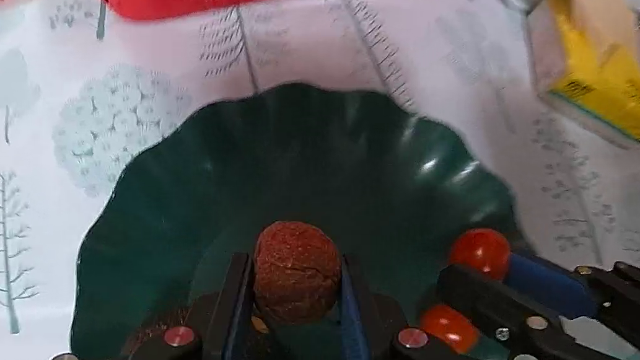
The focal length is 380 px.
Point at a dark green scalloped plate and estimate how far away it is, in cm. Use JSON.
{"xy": [291, 146], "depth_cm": 20.1}
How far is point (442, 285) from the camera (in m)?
0.140
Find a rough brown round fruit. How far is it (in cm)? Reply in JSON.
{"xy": [296, 276], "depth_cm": 10.2}
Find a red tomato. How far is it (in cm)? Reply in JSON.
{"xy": [479, 250], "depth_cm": 13.8}
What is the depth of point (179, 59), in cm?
23.0
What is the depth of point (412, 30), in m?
0.266
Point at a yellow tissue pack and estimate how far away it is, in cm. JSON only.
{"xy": [594, 59], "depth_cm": 21.7}
